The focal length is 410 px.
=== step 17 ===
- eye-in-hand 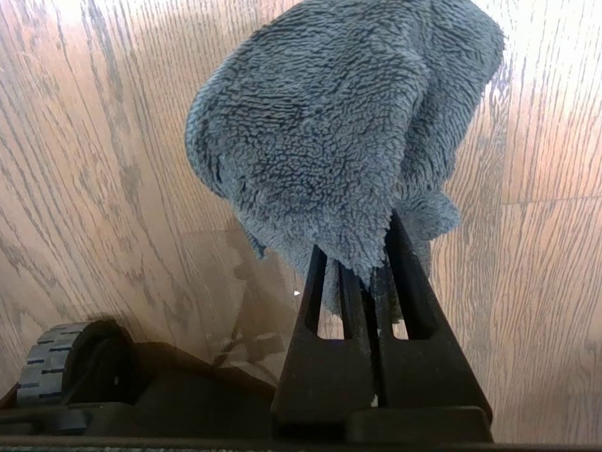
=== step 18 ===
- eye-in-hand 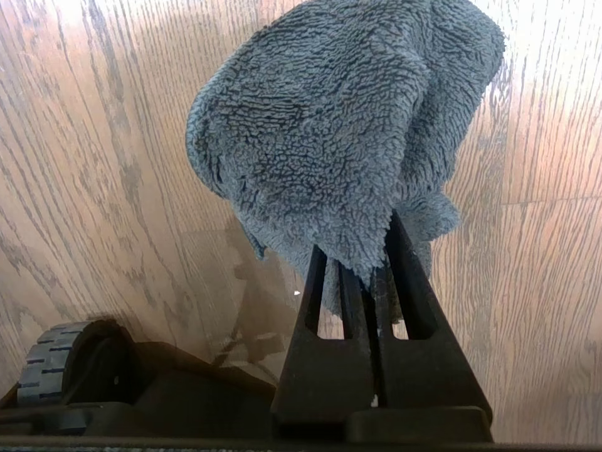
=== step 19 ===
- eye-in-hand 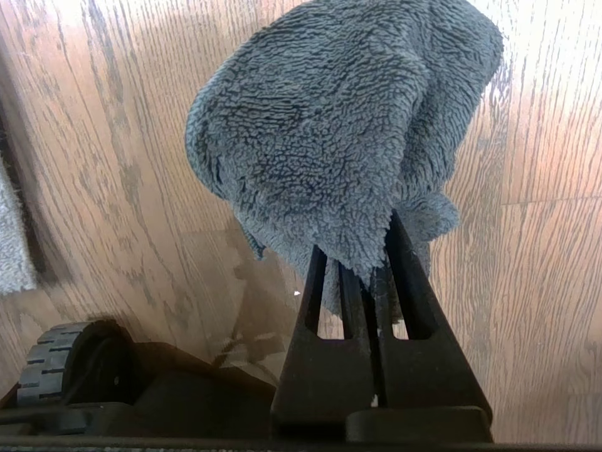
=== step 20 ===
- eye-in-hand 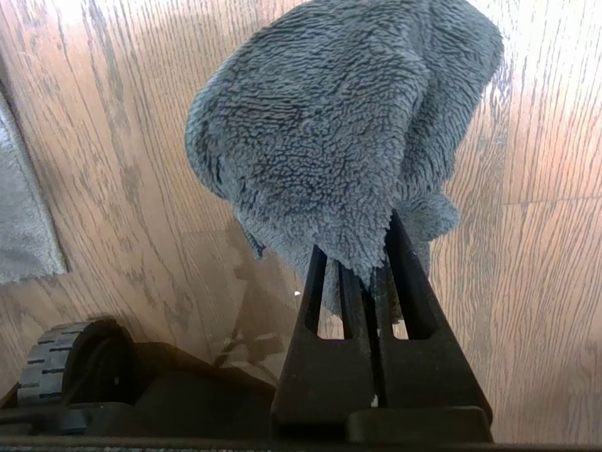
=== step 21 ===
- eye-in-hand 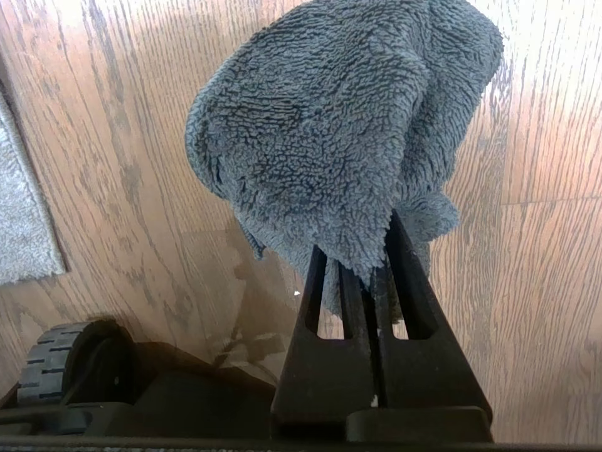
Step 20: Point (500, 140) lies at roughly 16.7 inches from the camera.
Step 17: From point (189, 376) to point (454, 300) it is 14.4 inches.
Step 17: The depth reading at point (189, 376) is 21.6 inches.
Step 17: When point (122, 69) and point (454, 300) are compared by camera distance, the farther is point (454, 300).
